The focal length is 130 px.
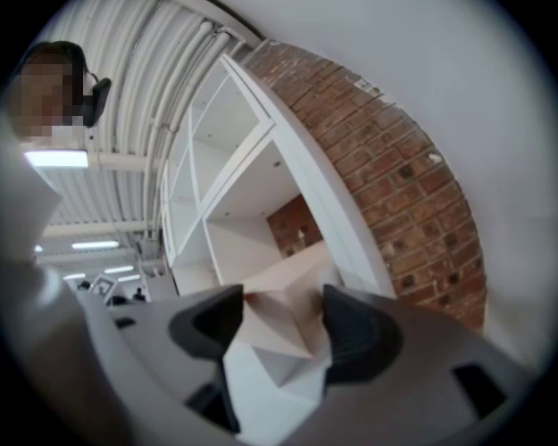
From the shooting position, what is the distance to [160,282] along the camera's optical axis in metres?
1.919

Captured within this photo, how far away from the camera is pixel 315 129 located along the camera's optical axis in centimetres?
42.8

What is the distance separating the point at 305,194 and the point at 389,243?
1.145 ft

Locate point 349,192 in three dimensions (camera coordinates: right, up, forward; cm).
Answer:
(21.7, 9.5, 38.0)

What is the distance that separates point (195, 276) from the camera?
807 millimetres

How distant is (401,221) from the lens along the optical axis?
0.297 metres

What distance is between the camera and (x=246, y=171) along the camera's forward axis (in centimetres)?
21.3

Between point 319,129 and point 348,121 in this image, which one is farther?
point 319,129

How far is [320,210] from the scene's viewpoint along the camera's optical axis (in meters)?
0.133

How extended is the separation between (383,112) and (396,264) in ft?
1.537

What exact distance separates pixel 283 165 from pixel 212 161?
0.318 meters

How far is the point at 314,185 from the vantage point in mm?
135

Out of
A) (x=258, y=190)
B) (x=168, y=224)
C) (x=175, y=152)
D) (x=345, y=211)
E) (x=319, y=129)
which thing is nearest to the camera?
(x=345, y=211)

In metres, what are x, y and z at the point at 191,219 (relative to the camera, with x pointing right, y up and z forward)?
(-0.483, 0.017, 0.669)

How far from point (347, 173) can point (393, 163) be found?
140 millimetres

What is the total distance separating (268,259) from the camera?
40.4cm

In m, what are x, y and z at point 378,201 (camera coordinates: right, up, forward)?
(0.286, 0.063, 0.334)

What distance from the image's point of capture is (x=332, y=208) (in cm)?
12.5

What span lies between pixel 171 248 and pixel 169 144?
1.194 m

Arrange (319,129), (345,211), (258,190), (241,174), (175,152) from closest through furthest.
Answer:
(345,211)
(241,174)
(258,190)
(319,129)
(175,152)

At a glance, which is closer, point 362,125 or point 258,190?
point 258,190

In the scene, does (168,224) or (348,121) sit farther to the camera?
(168,224)

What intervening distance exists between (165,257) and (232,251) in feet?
10.818
